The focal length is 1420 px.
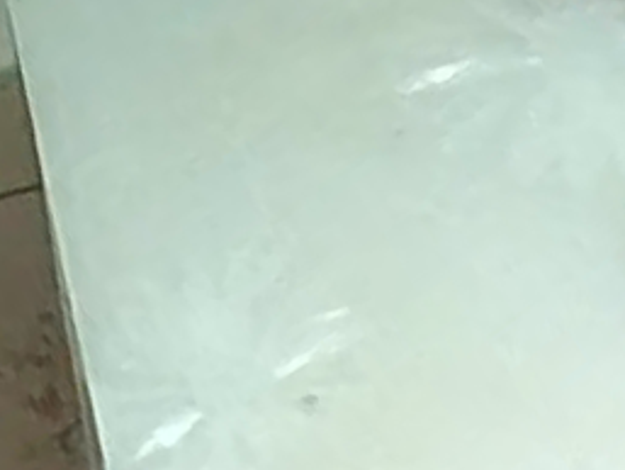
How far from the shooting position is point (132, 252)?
0.412 metres

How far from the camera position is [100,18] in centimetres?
49.0

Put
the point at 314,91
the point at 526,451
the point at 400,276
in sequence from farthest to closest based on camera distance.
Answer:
the point at 314,91
the point at 400,276
the point at 526,451

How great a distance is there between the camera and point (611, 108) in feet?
1.410

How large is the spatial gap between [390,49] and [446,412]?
137mm

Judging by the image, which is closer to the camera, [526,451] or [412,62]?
[526,451]

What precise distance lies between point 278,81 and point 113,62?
2.32 inches

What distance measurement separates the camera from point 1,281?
102.9 centimetres

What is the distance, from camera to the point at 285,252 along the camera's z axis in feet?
1.327

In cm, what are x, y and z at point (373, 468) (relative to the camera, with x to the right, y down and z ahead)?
(1.5, 5.8, 35.5)

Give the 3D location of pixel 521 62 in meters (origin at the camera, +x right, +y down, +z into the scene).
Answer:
(0.066, -0.055, 0.445)

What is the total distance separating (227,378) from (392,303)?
0.051 meters

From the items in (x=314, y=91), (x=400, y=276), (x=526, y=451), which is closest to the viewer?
(x=526, y=451)

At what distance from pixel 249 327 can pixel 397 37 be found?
4.75 inches

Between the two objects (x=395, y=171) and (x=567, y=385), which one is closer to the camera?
(x=567, y=385)

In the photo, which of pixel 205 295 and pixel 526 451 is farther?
pixel 205 295

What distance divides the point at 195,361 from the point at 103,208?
0.068 metres

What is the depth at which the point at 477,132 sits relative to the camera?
1.404 feet

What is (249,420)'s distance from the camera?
1.221 feet

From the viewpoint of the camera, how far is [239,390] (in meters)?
0.377

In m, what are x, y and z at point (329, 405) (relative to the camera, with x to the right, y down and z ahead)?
(0.005, 0.045, 0.374)

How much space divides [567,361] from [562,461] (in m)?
0.031

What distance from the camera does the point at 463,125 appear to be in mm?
430
